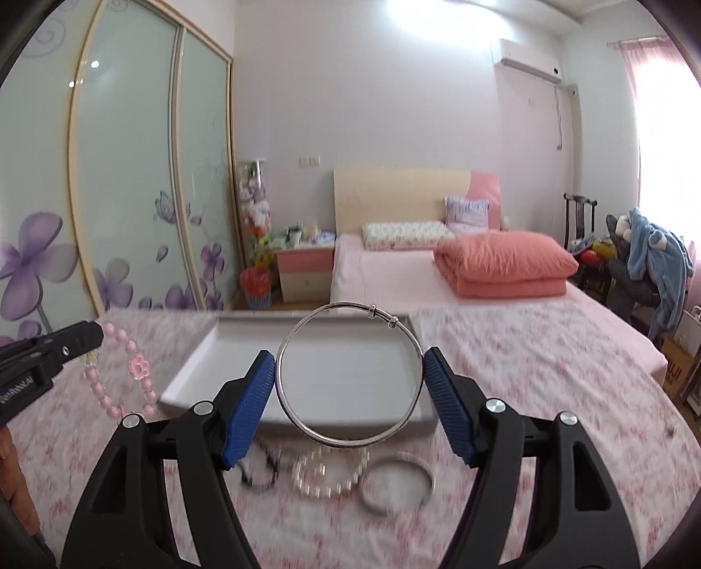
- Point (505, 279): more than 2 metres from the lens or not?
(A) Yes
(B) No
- B
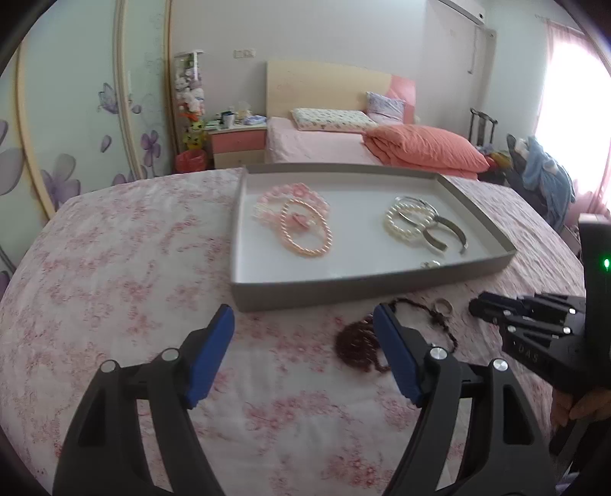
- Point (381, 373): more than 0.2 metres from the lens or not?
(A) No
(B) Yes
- A
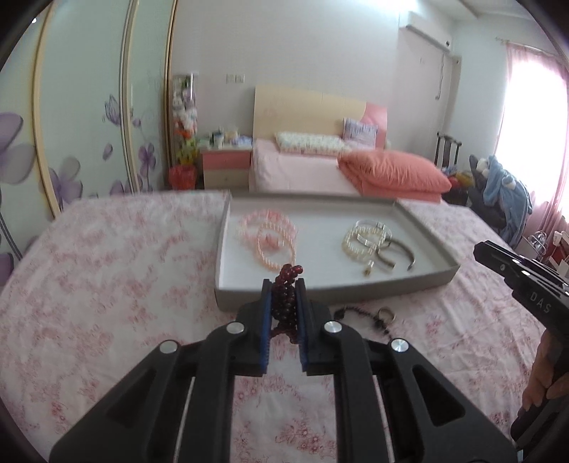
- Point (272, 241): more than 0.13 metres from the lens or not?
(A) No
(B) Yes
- B
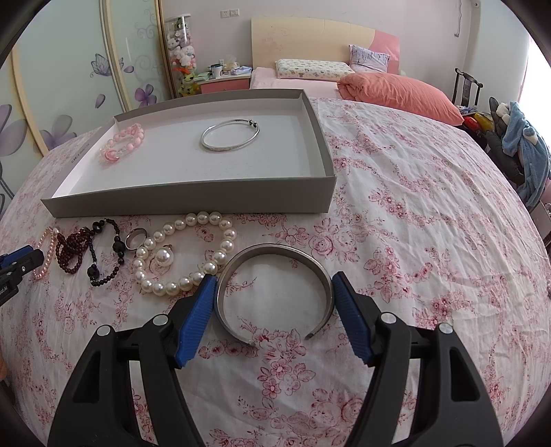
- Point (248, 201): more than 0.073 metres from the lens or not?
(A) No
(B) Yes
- B
